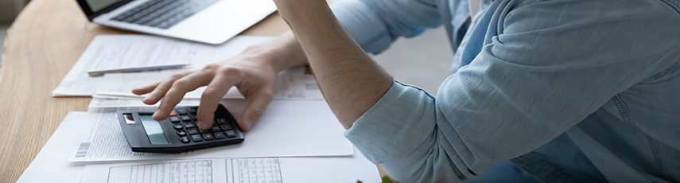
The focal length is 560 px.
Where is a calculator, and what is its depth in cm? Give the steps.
Position in the image: (178, 131)
Edge pixels: (122, 131), (240, 131)
Span in pixels = 240 - 122 = 118 px
True span: about 12.2 cm
Depth = focal length * true span / span in pixels = 560 * 12.2 / 118 = 57.9 cm
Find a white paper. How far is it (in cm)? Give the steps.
Position in the image: (260, 140)
Edge pixels: (74, 147), (343, 130)
Span in pixels = sqrt((343 - 74)^2 + (147 - 130)^2) = 270 px
True span: about 29.0 cm
Depth = focal length * true span / span in pixels = 560 * 29.0 / 270 = 60.1 cm
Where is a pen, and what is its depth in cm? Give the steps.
Position in the image: (134, 69)
Edge pixels: (87, 73), (188, 64)
Span in pixels = sqrt((188 - 87)^2 + (73 - 64)^2) = 101 px
True span: about 12.9 cm
Depth = focal length * true span / span in pixels = 560 * 12.9 / 101 = 71.5 cm
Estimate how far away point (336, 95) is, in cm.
54.1
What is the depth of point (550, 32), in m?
0.475
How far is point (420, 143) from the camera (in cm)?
52.6
